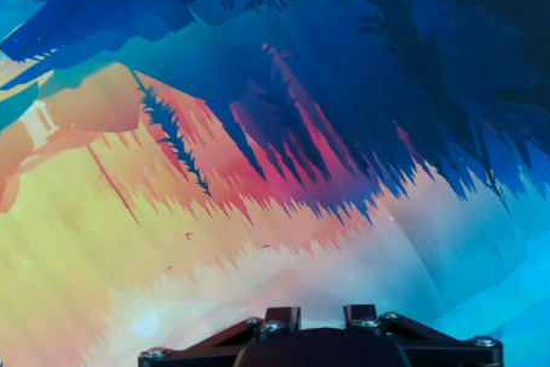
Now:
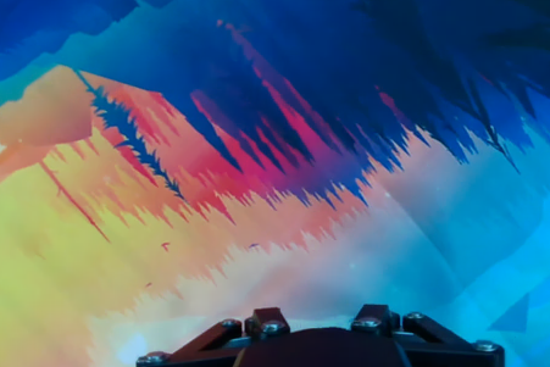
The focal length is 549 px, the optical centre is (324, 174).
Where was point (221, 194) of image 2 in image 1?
[244, 196]
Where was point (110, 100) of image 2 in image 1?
[158, 100]
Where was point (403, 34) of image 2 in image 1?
[424, 78]
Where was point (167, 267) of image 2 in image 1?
[187, 255]
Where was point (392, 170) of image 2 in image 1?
[398, 196]
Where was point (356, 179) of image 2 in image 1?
[365, 200]
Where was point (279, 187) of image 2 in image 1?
[296, 197]
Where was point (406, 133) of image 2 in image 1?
[415, 166]
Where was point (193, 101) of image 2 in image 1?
[231, 111]
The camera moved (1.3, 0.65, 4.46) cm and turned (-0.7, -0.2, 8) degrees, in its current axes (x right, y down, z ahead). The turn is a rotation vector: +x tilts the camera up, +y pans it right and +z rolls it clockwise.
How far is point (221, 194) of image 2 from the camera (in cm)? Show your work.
Match in image 1: (244, 196)
Lens distortion: small
Without the rotation = (244, 196) rotated by (0.7, 0.2, -8) degrees = (249, 200)
Shift in x = 249 - 221 = 28 px
Pixels from centre = 249 - 324 = -75 px
Depth = (focal length * move right - pixels from centre * move ahead) / shift = (549 * 1.3 - (-75) * 4.46) / 28 = (713.7 - (-334.5)) / 28 = 1048.2 / 28 = 37.4 cm
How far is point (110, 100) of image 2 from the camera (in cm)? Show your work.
Match in image 1: (158, 100)
Lens distortion: small
Without the rotation = (158, 100) rotated by (0.7, 0.2, -8) degrees = (151, 117)
Shift in x = 151 - 110 = 41 px
Pixels from centre = 151 - 324 = -173 px
Depth = (focal length * move right - pixels from centre * move ahead) / shift = (549 * 1.3 - (-173) * 4.46) / 41 = (713.7 - (-771.58)) / 41 = 1485.28 / 41 = 36.2 cm
